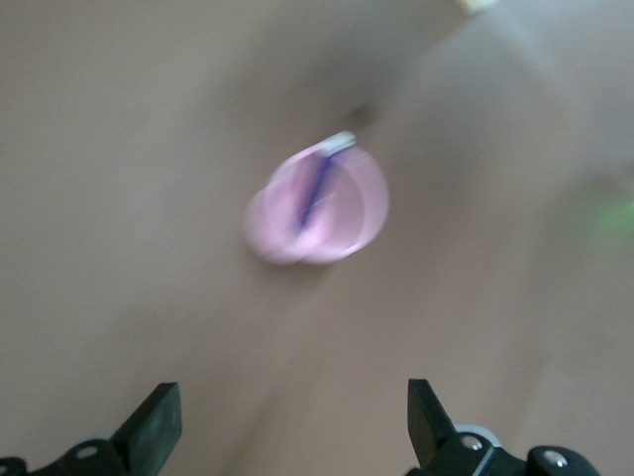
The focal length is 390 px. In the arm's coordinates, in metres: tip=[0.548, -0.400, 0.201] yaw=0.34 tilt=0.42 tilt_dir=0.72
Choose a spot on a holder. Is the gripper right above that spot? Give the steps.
Holder: at (341, 214)
Going straight down, the gripper lands at: (224, 323)
Offset right in the image ≈ 0.119 m
Offset up in the image ≈ 0.105 m
Image right, in the arm's axes = (cos(yaw), sin(yaw)) = (cos(0.34), sin(0.34)) = (0.943, 0.333)
Image up, in the arm's axes = (-sin(yaw), cos(yaw)) = (-0.333, 0.943)
Move = offset right × image right + offset up × image up = 0.119 × (0.943, 0.333) + 0.105 × (-0.333, 0.943) = (0.077, 0.139) m
Target = tip + move = (0.548, -0.400) + (0.077, 0.139) = (0.625, -0.261) m
Length of the move = √(0.077² + 0.139²) = 0.159 m
Lined up (within 0.02 m)? 0.159 ≥ 0.02, so no
